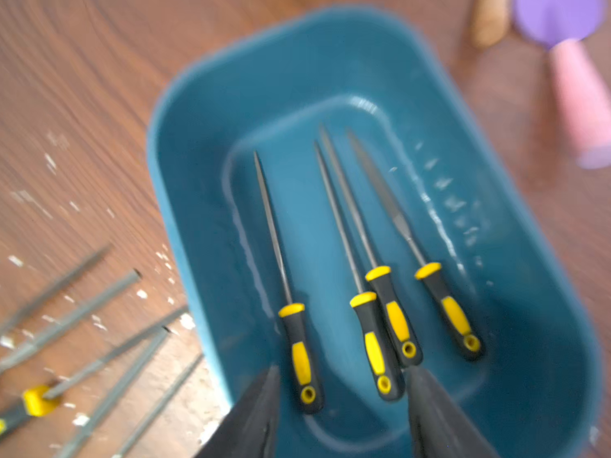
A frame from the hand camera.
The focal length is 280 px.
Operator: fingertips—the purple trowel @ x=558, y=9 distance? No need to be exact.
Robot: 336 mm
